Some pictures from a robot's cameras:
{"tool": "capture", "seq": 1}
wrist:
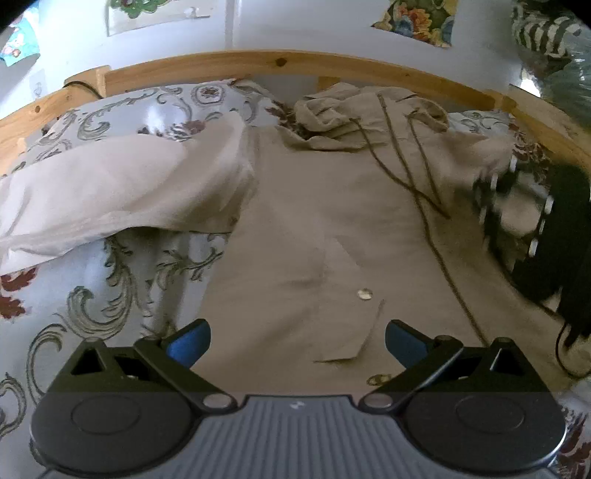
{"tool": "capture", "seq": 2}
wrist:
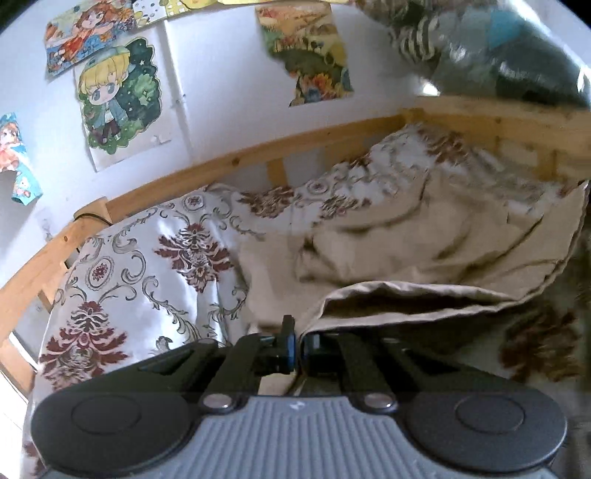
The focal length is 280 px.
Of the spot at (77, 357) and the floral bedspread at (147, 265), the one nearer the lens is the spot at (77, 357).
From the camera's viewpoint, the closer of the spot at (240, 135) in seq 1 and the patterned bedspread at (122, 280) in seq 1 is the patterned bedspread at (122, 280) in seq 1.
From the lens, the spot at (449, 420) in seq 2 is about 2 inches away.
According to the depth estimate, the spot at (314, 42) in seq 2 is 27 inches from the camera.
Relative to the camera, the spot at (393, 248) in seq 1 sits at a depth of 13 inches.
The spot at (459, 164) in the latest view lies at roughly 24 inches from the camera.
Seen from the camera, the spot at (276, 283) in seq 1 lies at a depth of 11 inches.
